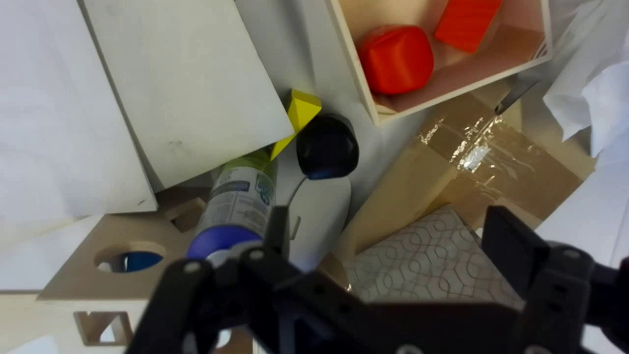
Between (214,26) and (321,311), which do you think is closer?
(321,311)

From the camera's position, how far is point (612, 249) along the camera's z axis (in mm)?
398

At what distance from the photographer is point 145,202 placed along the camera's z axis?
29.1 cm

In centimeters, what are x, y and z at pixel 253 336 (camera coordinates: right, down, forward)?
(-2.0, 4.9, 11.3)

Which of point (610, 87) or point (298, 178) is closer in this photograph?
point (610, 87)

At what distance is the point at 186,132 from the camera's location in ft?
0.90

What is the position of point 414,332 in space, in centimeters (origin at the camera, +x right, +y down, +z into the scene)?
(2.2, 3.4, 8.0)

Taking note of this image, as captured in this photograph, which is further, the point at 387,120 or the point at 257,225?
the point at 387,120

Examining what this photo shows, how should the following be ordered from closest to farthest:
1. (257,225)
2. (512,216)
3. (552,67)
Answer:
(512,216) < (257,225) < (552,67)

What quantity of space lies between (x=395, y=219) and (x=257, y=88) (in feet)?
0.56

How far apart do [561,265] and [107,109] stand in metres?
0.27

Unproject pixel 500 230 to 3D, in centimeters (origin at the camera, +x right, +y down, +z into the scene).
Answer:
(7.3, 2.1, 14.5)

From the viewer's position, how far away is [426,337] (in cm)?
8.1

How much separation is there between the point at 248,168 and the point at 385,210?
0.14m

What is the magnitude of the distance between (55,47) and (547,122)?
1.189ft

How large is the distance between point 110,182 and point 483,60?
0.31 meters

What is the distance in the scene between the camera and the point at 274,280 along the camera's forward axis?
0.10 meters

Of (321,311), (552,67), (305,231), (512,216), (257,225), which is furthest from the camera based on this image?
(305,231)

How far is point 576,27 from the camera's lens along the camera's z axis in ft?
0.91

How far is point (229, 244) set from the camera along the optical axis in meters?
0.21

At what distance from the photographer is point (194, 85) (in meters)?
0.26

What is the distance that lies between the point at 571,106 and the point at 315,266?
0.27 metres

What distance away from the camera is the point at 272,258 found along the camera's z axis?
0.11 metres
